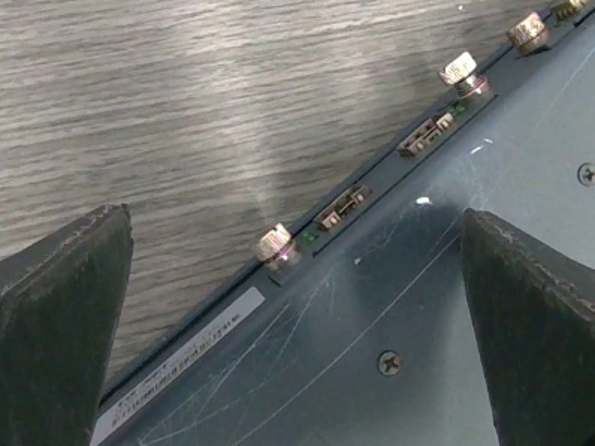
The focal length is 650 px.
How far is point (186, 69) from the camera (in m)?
0.184
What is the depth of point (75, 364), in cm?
11.5
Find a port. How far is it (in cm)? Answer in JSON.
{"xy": [338, 210], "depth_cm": 15.1}
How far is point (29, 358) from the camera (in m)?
0.095
